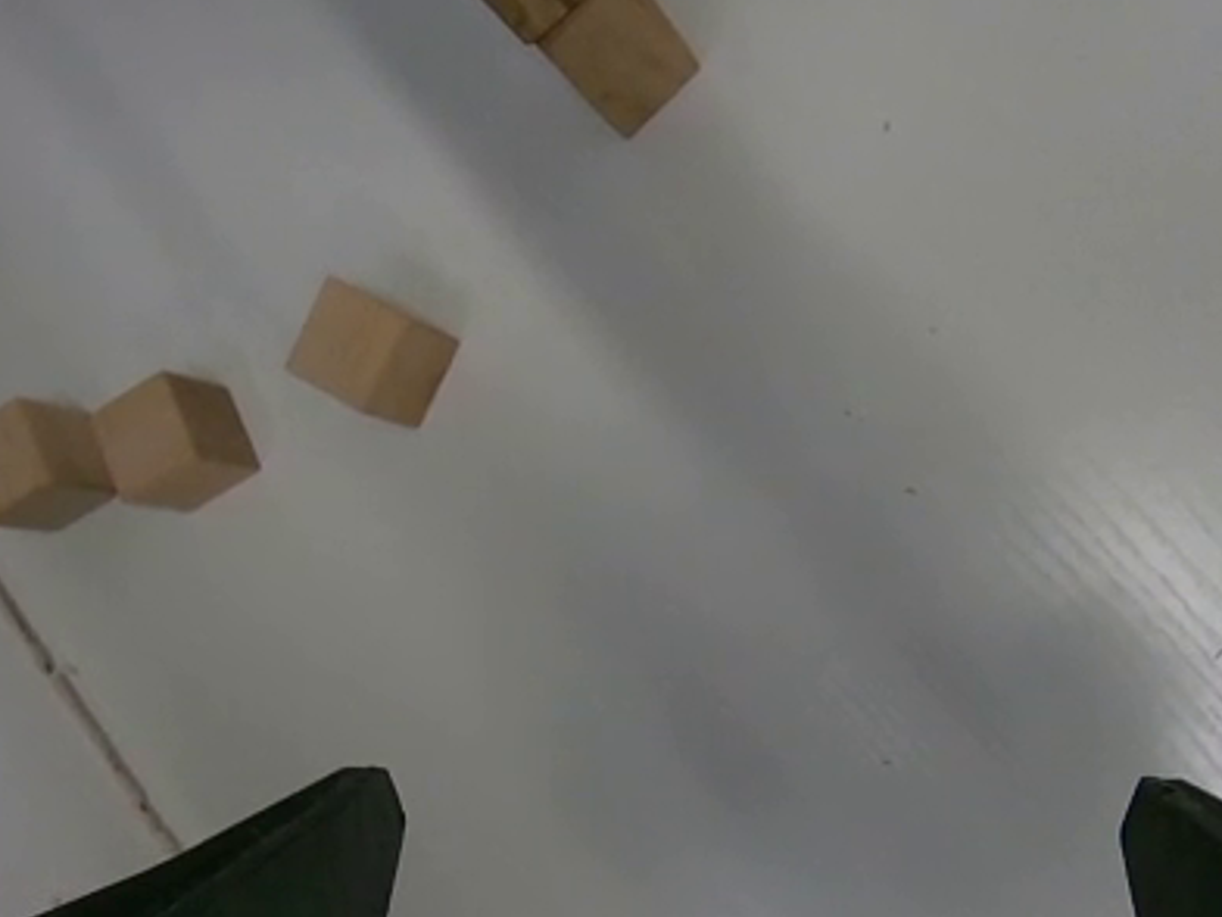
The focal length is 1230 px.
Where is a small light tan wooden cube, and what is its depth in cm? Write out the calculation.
Pixel: (366, 350)
Opposite edges: (307, 324), (437, 385)
Apparent size = sqrt((437 - 307)^2 + (385 - 324)^2) = 144 px
Actual size: about 3.9 cm
Distance = focal length * actual size / apparent size = 1230 * 3.9 / 144 = 33.3 cm
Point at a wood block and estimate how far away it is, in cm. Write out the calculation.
Pixel: (35, 469)
Opposite edges: (11, 404), (53, 529)
Apparent size = sqrt((53 - 11)^2 + (529 - 404)^2) = 132 px
Actual size: about 4.0 cm
Distance = focal length * actual size / apparent size = 1230 * 4.0 / 132 = 37.3 cm
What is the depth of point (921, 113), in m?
0.332
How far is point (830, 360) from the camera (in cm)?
33.8
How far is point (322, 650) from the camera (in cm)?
37.5
